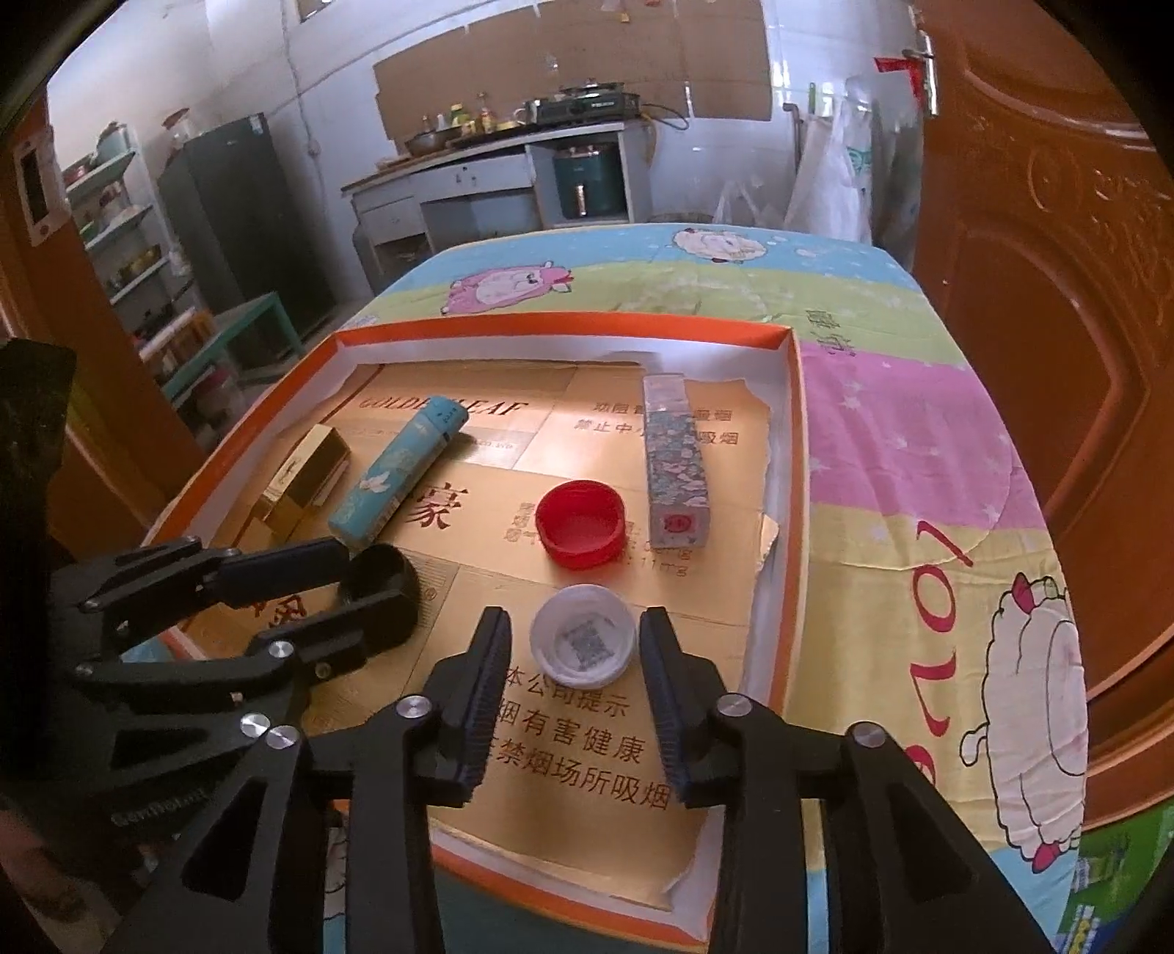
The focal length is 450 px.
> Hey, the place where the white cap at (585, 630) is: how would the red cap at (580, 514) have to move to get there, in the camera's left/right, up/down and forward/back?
right by 1 mm, down by 33 mm, back by 32 mm
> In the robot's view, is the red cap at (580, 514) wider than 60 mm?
no
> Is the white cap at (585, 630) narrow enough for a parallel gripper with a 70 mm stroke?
yes
